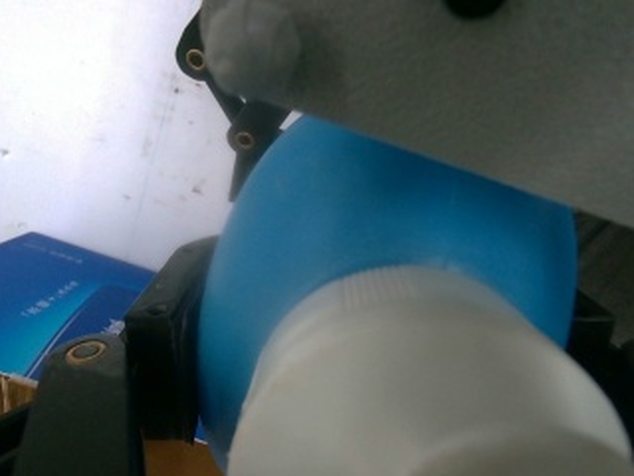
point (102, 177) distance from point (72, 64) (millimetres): 86
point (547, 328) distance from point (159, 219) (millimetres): 320
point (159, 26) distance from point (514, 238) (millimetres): 315
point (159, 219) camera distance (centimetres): 34.8
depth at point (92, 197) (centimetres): 34.2
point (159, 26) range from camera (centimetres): 30.7
